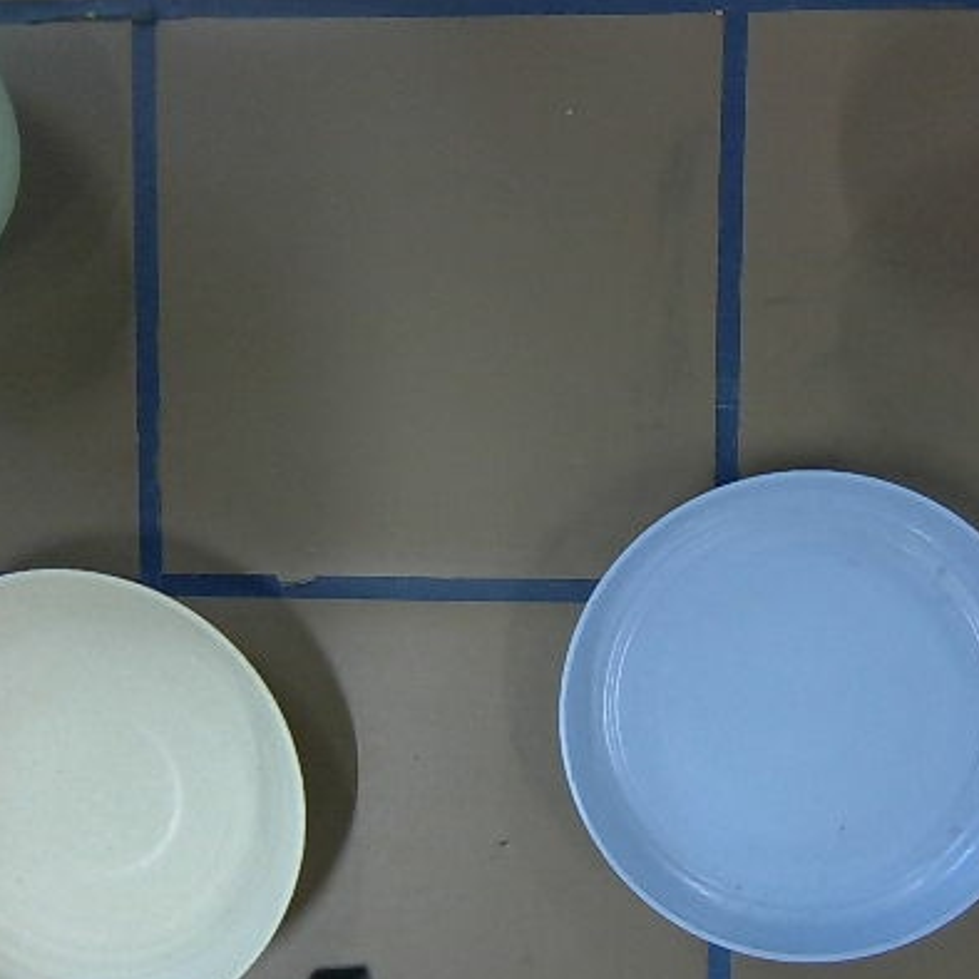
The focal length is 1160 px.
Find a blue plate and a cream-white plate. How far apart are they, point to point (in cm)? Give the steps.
Blue plate: at (813, 709), depth: about 48.7 cm
Cream-white plate: at (73, 783), depth: about 50.0 cm
Offset across the image: about 32.0 cm
Depth offset = 50.0 - 48.7 = 1.3 cm
Distance = sqrt(offset across the image^2 + depth offset^2) = sqrt(32.0^2 + 1.3^2) = 32.0 cm
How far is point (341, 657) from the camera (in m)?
0.498
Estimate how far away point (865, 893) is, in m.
0.488
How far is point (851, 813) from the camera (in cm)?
49.0
